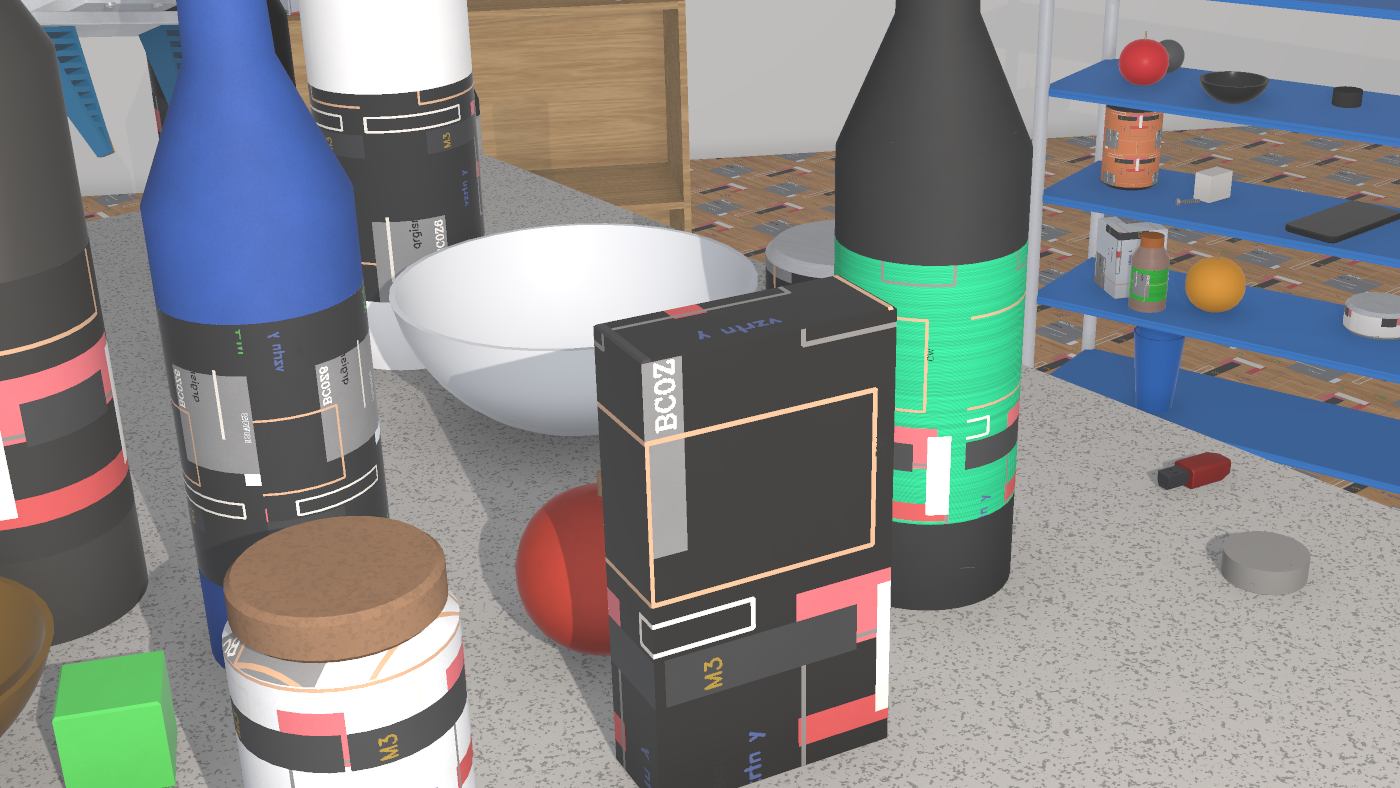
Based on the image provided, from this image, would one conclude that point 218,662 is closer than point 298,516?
No

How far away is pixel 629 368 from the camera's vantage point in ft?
1.756

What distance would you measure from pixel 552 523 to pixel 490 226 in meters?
0.555

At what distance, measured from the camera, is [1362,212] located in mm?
2144

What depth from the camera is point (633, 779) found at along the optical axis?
0.611 m

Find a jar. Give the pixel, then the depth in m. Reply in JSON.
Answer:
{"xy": [347, 659], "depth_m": 0.490}

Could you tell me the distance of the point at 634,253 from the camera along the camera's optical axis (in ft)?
3.171

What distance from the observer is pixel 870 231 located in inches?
25.89

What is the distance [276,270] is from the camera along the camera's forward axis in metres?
0.609

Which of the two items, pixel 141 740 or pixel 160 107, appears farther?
pixel 160 107

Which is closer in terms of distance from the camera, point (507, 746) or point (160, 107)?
point (507, 746)

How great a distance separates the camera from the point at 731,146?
4.009m

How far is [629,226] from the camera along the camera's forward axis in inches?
37.99

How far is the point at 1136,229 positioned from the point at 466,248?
151.9 centimetres

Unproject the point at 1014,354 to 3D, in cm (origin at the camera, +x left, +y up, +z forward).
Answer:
(-12.4, 1.6, 68.5)

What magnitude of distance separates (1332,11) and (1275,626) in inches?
57.29

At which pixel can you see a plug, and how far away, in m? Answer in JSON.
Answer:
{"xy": [1195, 471], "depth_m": 0.801}

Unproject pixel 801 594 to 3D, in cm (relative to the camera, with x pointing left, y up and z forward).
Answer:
(-3.4, -6.8, 58.8)

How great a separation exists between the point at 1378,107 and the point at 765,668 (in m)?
1.748
